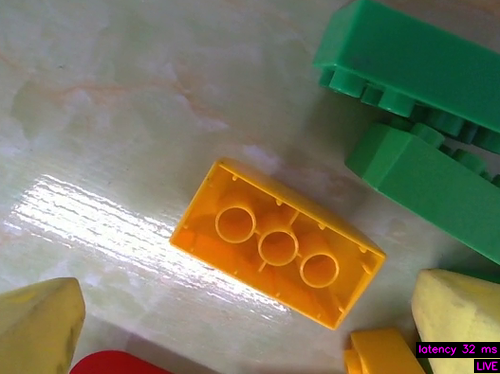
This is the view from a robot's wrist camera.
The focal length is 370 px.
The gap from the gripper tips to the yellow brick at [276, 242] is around 1.2 inches.
